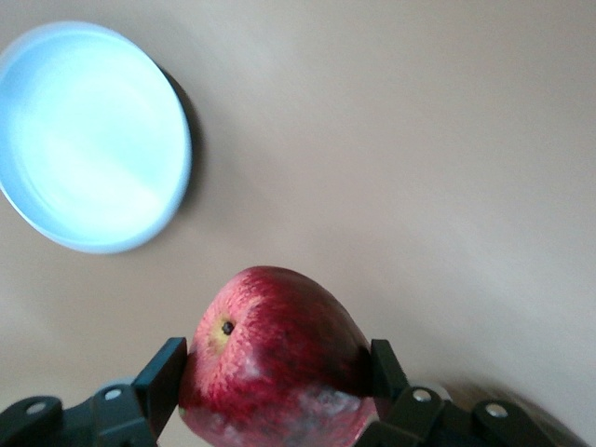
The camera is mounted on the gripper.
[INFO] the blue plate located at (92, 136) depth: 13.7 inches
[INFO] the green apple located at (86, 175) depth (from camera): no green apple in view
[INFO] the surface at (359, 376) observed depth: 5.3 inches
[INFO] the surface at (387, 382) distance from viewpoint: 4.8 inches
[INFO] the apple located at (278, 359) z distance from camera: 4.8 inches
